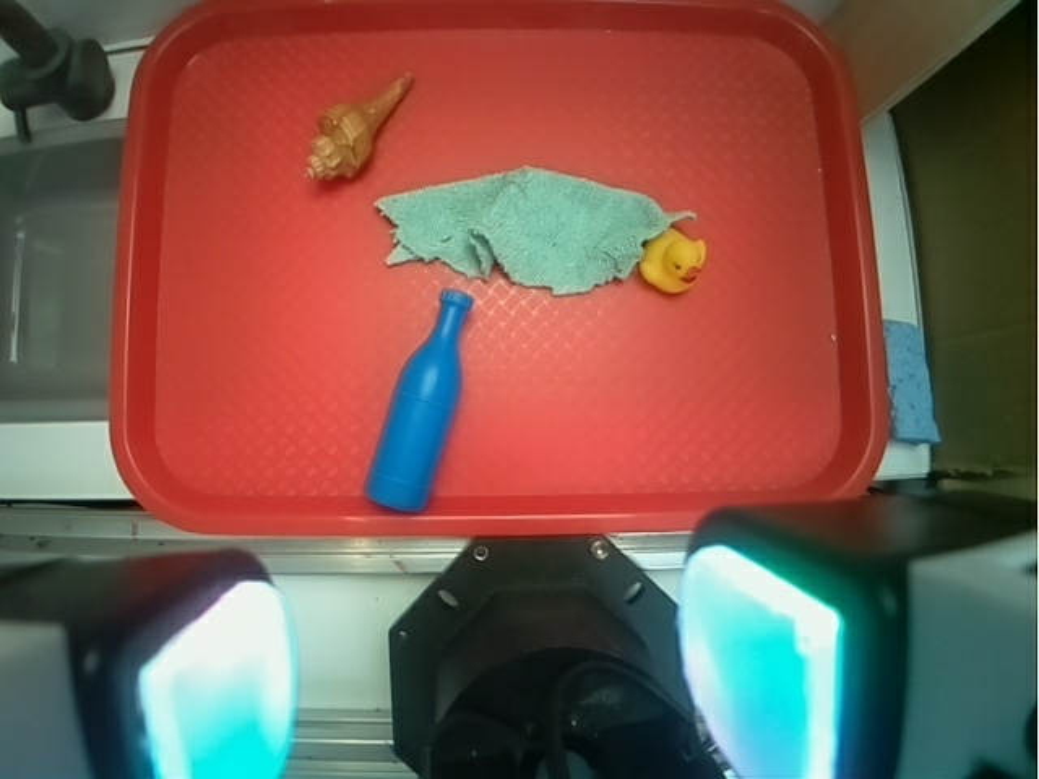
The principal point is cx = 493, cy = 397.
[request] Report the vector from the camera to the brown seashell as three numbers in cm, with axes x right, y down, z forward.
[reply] (-6.9, -13.6, 26.7)
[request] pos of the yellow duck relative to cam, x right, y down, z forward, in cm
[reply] (9.0, -6.9, 26.4)
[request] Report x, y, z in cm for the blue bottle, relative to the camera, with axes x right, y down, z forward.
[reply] (-3.4, 0.7, 25.4)
